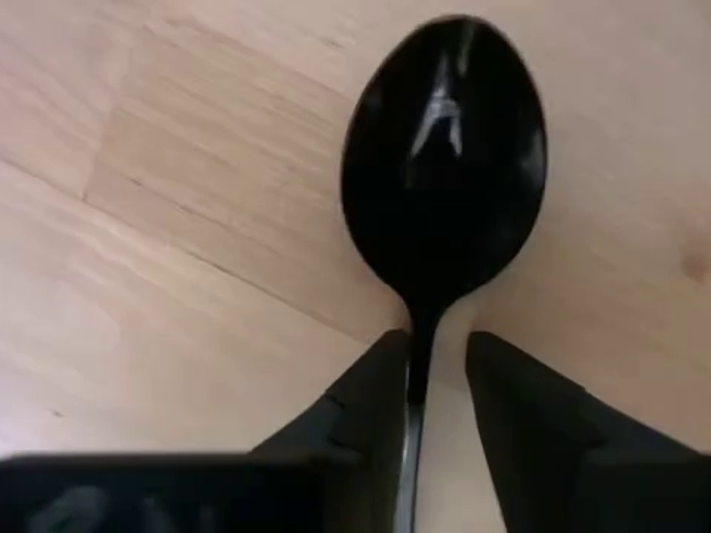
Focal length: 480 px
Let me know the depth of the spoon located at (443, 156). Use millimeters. approximately 87 mm
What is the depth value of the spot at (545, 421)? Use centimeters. approximately 6.2 cm
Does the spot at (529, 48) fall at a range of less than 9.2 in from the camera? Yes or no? yes
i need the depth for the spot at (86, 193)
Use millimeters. approximately 122 mm
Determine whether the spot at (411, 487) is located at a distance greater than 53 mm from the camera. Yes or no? yes
